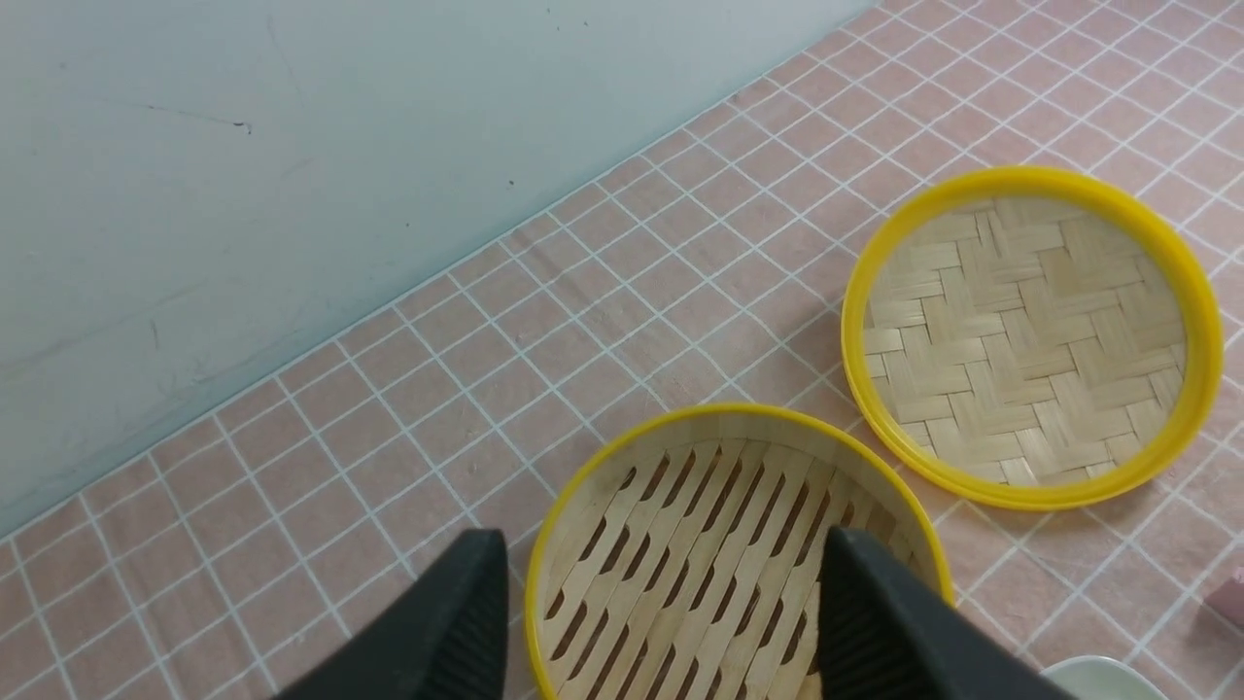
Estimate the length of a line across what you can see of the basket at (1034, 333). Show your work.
True size: about 22.7 cm
Edge pixels: (1031, 167), (1031, 508)
Apparent size = 508 - 167 = 341 px
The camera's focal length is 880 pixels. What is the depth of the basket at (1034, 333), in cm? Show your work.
Distance = focal length * true size / apparent size = 880 * 22.7 / 341 = 58.6 cm
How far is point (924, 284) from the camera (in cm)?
59.2
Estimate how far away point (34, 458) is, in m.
0.558
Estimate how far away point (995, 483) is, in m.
0.543
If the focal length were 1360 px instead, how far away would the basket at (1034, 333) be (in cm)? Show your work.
Distance = focal length * true size / apparent size = 1360 * 22.7 / 341 = 90.5 cm
